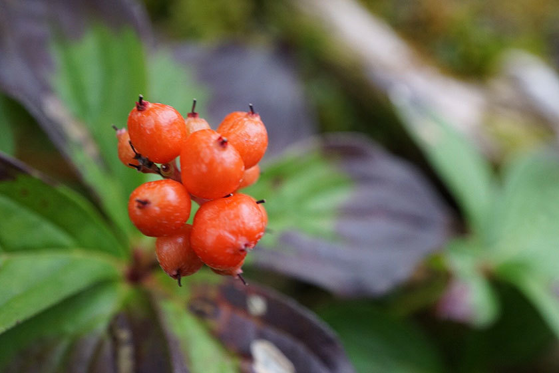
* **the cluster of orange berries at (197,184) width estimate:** 1.6 cm
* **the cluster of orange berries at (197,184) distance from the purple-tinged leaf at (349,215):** 3.8 cm
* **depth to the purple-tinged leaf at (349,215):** 9.3 cm
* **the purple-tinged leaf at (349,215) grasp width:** 2.2 cm
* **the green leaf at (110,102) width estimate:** 2.3 cm
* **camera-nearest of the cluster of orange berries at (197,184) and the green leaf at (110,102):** the cluster of orange berries
